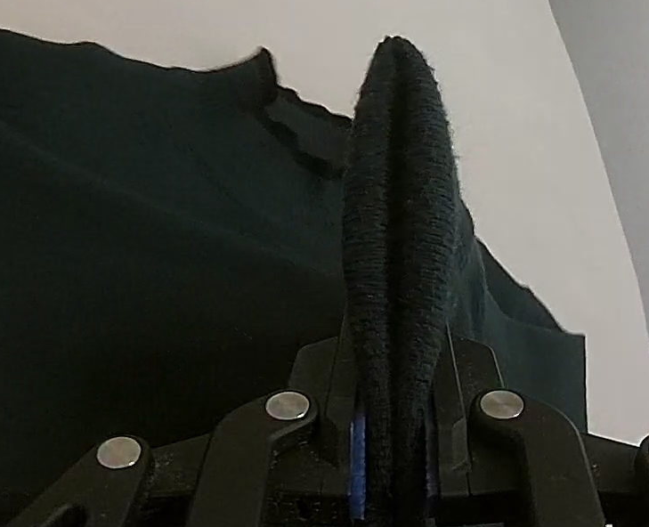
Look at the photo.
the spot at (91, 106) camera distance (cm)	18.0
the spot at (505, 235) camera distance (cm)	39.2
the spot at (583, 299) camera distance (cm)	46.8
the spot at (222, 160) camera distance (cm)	22.1
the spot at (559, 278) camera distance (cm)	44.2
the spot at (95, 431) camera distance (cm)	15.2
